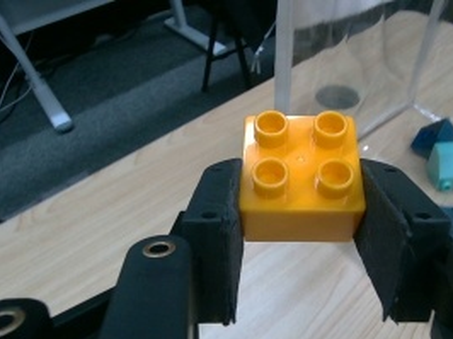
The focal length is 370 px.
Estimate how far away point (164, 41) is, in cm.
194.7
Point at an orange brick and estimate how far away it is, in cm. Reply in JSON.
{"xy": [300, 179], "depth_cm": 10.4}
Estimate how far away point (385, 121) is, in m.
0.405
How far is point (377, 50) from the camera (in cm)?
32.1
